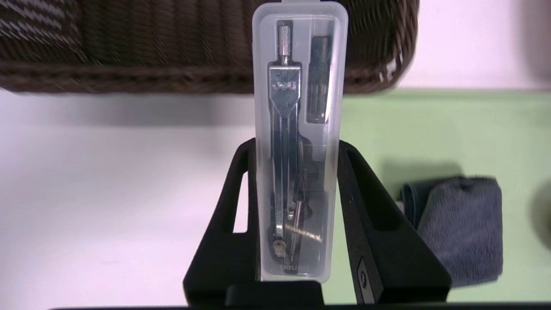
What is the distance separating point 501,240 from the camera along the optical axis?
24.2 centimetres

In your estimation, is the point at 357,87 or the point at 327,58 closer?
the point at 327,58

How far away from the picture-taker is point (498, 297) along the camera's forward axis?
28.1 cm

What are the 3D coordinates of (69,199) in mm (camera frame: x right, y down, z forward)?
(-198, 41, 265)

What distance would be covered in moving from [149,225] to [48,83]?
0.15 meters

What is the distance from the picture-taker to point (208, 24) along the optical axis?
0.884 ft

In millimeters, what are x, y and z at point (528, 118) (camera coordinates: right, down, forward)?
(265, -40, 287)

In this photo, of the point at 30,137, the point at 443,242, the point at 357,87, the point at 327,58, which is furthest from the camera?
the point at 30,137

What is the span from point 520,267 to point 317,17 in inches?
13.12

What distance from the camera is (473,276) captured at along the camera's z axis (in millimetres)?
232

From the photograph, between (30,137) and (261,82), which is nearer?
(261,82)

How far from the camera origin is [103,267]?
0.27 meters

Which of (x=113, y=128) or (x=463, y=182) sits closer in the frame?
(x=463, y=182)

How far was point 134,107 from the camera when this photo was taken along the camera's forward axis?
27.0 cm

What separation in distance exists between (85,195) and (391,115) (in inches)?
12.26

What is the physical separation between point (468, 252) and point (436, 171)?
0.273 ft

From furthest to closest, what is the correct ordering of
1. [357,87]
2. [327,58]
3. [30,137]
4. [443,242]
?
[30,137] > [443,242] > [357,87] > [327,58]

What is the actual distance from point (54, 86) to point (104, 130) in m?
0.09

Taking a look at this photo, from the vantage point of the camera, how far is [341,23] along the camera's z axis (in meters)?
0.12

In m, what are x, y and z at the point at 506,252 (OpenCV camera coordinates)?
(0.238, 0.098, 0.282)

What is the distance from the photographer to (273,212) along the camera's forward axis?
0.500ft

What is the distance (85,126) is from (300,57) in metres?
0.24

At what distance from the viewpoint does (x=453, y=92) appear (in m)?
0.28
